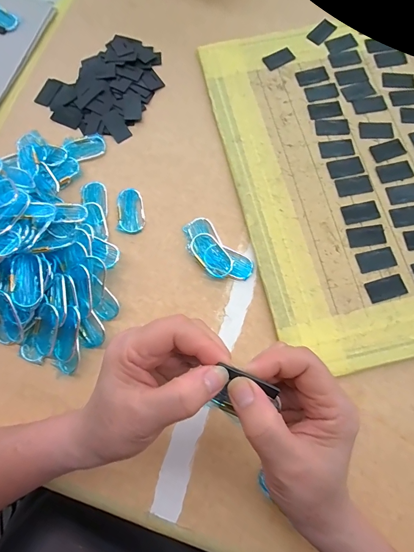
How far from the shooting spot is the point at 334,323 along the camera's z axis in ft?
1.08

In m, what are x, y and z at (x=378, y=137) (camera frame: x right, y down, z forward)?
(0.217, -0.175, 0.387)

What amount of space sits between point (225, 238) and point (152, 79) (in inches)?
10.18

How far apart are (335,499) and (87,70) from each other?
54.9 centimetres

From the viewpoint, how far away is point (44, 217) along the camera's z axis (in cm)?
33.5

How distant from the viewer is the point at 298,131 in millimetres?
395

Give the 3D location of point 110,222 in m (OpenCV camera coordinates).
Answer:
(-0.119, -0.065, 0.377)

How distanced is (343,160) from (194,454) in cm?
37.5

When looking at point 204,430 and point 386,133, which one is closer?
point 204,430

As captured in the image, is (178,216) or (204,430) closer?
(204,430)

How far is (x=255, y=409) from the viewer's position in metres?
0.18

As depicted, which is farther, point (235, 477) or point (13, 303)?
point (13, 303)

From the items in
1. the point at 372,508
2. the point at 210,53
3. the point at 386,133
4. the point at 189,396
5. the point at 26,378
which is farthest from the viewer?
the point at 210,53

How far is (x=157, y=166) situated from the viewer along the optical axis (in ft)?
1.29

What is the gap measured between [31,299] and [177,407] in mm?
230

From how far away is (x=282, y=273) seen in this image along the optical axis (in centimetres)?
34.7

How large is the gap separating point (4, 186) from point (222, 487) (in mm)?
378

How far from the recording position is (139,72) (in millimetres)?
430

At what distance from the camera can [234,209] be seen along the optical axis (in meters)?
0.38

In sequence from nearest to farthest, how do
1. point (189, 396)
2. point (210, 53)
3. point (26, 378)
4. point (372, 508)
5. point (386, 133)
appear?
point (189, 396), point (372, 508), point (26, 378), point (386, 133), point (210, 53)

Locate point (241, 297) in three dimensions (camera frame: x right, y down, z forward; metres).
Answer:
(0.039, 0.025, 0.348)

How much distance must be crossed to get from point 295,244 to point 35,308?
29.7 cm

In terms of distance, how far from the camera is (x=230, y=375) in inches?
7.69
